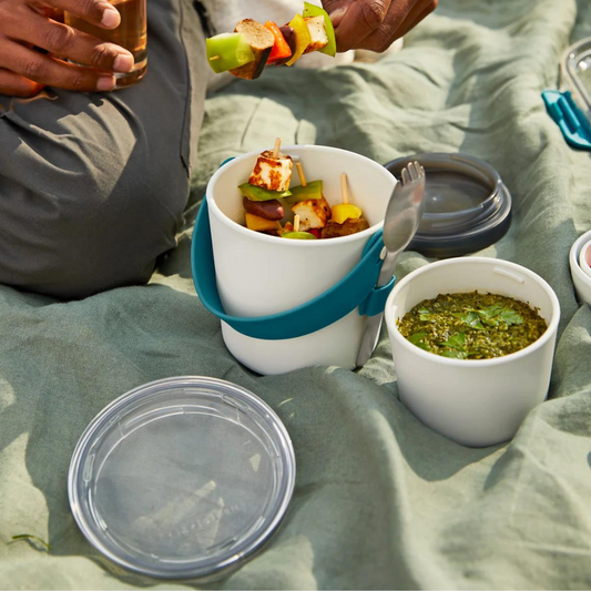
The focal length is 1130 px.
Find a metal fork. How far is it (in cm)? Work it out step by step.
Position in the image: (395, 240)
Edge pixels: (359, 366), (417, 162)
Span in pixels = sqrt((417 - 359)**2 + (366 - 162)**2) = 212 px
Physical span ~ 11.4 cm
Depth = focal length * physical span / span in pixels = 1130 * 11.4 / 212 = 60.8 cm
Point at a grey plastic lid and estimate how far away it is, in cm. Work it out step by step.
Position in the image: (183, 477)
Edge pixels: (70, 506), (292, 448)
Span in pixels = sqrt((292 - 70)**2 + (506 - 448)**2) = 229 px
Physical span ~ 12.4 cm
Depth = focal length * physical span / span in pixels = 1130 * 12.4 / 229 = 61.2 cm
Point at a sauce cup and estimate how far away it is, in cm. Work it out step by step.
Position in the image: (474, 381)
Edge pixels: (471, 257), (474, 446)
Span in pixels = sqrt((474 - 471)**2 + (446 - 257)**2) = 189 px
Physical span ~ 10.1 cm
Depth = focal length * physical span / span in pixels = 1130 * 10.1 / 189 = 60.4 cm
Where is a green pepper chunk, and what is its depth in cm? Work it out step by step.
Position in the image: (262, 193)
Edge pixels: (238, 187), (288, 195)
Span in pixels = sqrt((288 - 238)**2 + (195 - 187)**2) = 51 px
Physical span ~ 3.0 cm
Depth = focal length * physical span / span in pixels = 1130 * 3.0 / 51 = 66.5 cm
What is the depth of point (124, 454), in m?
0.626
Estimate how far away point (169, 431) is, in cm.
63.5
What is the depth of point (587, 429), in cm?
59.6
